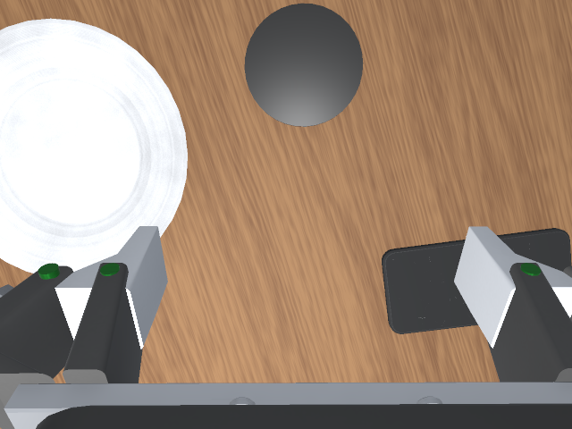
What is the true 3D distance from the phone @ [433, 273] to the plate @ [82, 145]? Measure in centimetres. Just about 28.8 centimetres.
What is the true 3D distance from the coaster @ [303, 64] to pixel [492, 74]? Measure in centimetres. Just about 14.0 centimetres.
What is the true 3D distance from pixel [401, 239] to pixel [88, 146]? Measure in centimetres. Just about 25.4 centimetres.
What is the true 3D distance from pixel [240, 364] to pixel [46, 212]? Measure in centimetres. Just about 19.8 centimetres.
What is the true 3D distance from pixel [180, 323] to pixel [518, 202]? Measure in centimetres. Just about 28.5 centimetres.
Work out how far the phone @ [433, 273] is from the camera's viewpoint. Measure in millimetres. 323 millimetres.
